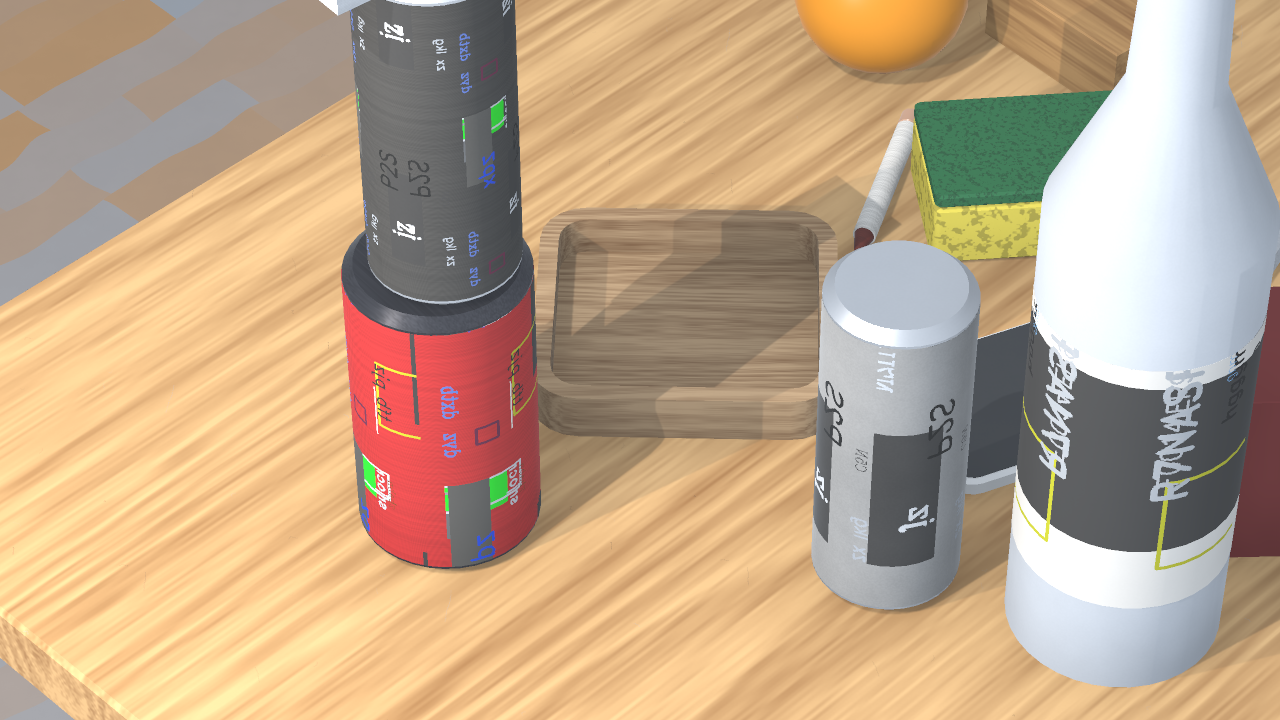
Q1. which one closer to camera, the pen at (885, 182) or point (1027, 451)?
A1. point (1027, 451)

Q2. Compare the depth of the tray at (681, 322) and point (1074, 248); which is closer to the camera?
A2. point (1074, 248)

Q3. What depth would a depth sensor at the camera report for point (1015, 180)?
A3. about 1.42 metres

Q4. Work out how far the can at (893, 422) is from the camera's viewpoint.
A4. about 1.23 metres

